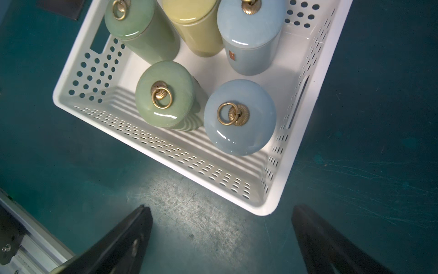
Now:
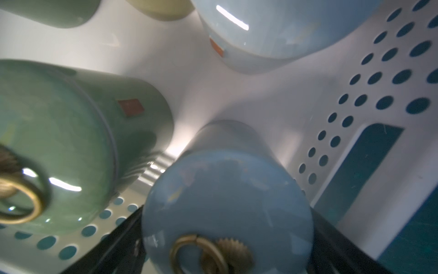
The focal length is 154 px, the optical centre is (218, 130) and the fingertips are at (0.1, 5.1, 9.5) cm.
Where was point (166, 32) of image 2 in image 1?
[206, 63]
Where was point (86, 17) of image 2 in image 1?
[172, 58]
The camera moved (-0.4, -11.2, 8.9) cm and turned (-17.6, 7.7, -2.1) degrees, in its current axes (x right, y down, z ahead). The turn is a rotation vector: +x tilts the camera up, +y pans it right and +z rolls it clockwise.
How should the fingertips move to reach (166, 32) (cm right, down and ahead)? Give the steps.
In image 1: (206, 63)
Lens distortion: small, but non-square pixels can throw off triangulation
Estimated depth ≈ 13.3 cm
Right of the camera ≈ -4.5 cm
Down from the camera ≈ -7.9 cm
Offset = (right, down, depth) - fingertips = (-4.5, -7.9, 13.3) - (0.1, 5.1, 9.5) = (-4.6, -13.0, 3.8) cm
Is that point where the fingertips would close? no
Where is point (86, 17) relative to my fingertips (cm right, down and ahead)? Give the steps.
In image 1: (172, 58)
Lens distortion: small
Without the rotation = (172, 58) rotated by (17.6, -7.7, 2.1) degrees = (138, -22)
Disparity in x = 138 - 86 = 52 px
Pixels from centre = 138 - 218 = -80 px
Depth = (focal length · move right - pixels from centre · move ahead) / disparity = (154 · (-0.4) - (-80) · 8.9) / 52 = (-61.6 - (-712)) / 52 = 650.4 / 52 = 12.5 cm
Right of the camera ≈ -10.9 cm
Down from the camera ≈ -8.6 cm
Offset = (right, down, depth) - fingertips = (-10.9, -8.6, 12.5) - (0.1, 5.1, 9.5) = (-11.0, -13.7, 3.0) cm
Is that point where the fingertips would close? no
